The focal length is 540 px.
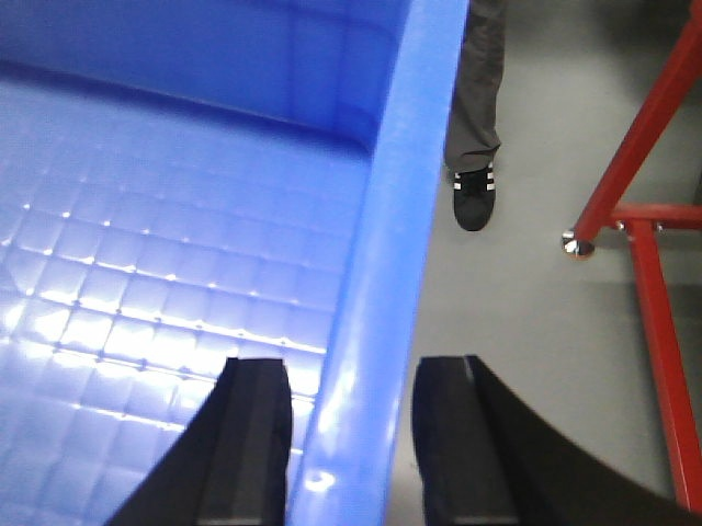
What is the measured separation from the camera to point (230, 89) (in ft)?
1.016

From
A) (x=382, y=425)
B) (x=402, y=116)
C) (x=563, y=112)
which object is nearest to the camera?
(x=382, y=425)

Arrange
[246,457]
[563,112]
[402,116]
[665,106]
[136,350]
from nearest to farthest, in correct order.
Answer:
[246,457]
[402,116]
[136,350]
[665,106]
[563,112]

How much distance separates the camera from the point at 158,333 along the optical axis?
26.2 centimetres

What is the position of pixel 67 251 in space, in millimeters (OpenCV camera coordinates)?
(-142, 3, 273)

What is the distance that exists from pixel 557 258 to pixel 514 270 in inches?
3.59

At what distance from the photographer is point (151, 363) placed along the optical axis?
10.57 inches

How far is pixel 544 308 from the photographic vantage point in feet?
3.443

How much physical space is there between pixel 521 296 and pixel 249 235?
869mm

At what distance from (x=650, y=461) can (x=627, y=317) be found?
0.853 feet

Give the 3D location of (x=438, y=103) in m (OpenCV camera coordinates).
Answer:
(0.033, -0.053, 0.203)

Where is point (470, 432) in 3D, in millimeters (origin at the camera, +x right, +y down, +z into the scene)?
(20, 31, 89)

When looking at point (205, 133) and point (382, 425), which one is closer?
point (382, 425)

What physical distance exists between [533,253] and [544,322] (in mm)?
143

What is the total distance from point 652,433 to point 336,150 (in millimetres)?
944

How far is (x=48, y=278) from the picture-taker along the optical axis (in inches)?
11.25

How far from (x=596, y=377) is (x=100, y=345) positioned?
959 millimetres

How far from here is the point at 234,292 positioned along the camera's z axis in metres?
0.277

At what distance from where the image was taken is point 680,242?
3.613 ft

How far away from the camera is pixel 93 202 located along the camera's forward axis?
27.7 centimetres

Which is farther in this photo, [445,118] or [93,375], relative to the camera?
[93,375]

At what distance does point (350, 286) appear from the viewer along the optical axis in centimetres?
17.0

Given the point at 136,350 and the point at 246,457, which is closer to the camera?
the point at 246,457
